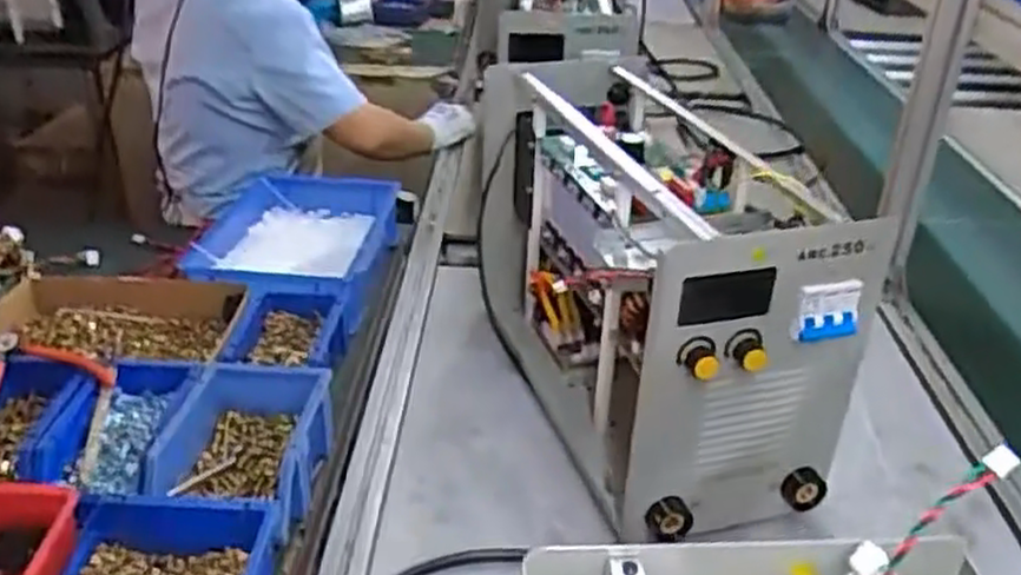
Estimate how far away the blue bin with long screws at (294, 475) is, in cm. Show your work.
Opposite edges: (330, 374), (279, 528)
True size ≈ 14.7 cm
Apparent size = √((330 − 279)² + (528 − 374)²) = 162 px
Focal length ≈ 880 px
Depth = focal length × true size / apparent size = 880 × 14.7 / 162 = 79.9 cm
